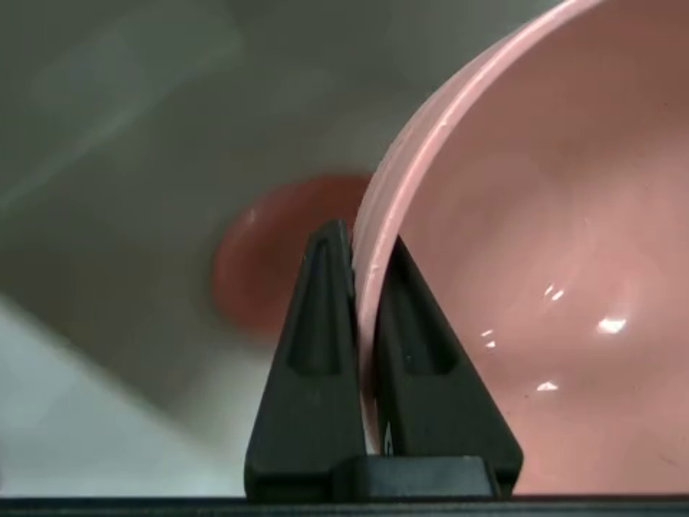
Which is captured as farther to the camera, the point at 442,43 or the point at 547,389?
the point at 442,43

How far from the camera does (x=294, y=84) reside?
1.893ft

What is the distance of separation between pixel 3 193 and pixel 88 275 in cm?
19.8

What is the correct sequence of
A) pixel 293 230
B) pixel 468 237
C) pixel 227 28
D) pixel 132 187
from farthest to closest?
pixel 227 28, pixel 132 187, pixel 293 230, pixel 468 237

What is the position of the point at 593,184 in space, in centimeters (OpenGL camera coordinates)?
(7.9, 2.4, -15.3)

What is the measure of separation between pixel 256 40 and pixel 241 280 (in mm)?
394

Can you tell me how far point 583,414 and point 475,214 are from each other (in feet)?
0.256

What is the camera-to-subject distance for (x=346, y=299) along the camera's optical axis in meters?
0.092

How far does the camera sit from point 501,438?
69 mm

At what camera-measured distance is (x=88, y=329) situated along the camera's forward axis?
38.3cm

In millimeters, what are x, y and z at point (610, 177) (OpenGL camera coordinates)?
(84, 26, -151)

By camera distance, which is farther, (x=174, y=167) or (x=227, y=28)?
(x=227, y=28)

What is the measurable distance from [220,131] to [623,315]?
0.480m

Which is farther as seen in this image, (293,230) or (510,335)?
(293,230)

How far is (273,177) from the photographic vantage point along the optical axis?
0.468m

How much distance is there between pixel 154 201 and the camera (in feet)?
1.576

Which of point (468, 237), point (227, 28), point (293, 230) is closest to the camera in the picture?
point (468, 237)

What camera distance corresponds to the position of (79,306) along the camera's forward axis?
15.83 inches

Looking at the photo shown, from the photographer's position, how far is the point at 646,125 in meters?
0.139

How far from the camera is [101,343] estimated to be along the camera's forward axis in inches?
14.60

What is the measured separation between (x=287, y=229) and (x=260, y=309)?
0.080 meters

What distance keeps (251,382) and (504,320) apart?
0.212 meters

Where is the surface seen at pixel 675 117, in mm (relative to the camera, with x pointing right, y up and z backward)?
(93, 40, -137)
